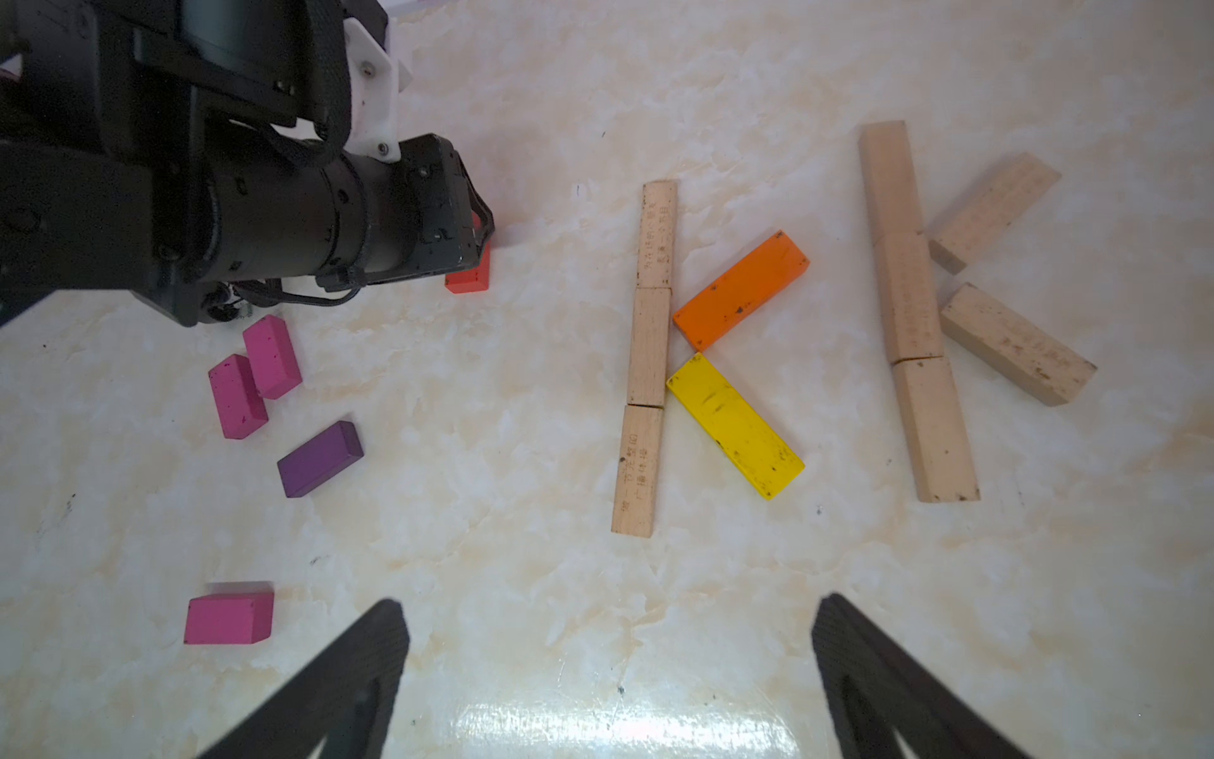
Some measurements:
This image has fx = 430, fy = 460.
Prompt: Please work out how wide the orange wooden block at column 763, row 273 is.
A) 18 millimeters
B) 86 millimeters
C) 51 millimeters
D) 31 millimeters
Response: D

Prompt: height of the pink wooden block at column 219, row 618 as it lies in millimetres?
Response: 16 millimeters.

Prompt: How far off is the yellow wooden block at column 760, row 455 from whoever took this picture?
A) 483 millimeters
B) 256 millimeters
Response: B

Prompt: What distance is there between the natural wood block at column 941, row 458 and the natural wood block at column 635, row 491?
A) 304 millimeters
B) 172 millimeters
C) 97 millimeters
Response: B

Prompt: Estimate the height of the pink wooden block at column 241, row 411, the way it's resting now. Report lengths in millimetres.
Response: 16 millimeters.

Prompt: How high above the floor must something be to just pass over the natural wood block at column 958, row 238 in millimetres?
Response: 15 millimeters.

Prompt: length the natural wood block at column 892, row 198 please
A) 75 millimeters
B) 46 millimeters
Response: A

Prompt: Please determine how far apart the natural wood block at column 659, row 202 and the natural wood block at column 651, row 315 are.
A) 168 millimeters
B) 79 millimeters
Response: B

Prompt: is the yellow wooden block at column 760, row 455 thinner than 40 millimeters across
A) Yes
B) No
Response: A

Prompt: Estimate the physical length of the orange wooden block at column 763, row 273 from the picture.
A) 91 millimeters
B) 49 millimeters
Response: A

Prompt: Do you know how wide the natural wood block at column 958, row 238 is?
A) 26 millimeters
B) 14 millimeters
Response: A

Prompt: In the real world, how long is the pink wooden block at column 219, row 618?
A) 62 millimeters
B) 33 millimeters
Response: A

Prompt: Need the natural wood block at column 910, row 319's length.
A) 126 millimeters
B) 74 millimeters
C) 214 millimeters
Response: B

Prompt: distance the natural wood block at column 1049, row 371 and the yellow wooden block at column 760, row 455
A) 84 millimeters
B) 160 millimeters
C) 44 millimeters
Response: B

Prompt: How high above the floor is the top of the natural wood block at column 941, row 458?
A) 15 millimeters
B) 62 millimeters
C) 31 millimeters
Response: A

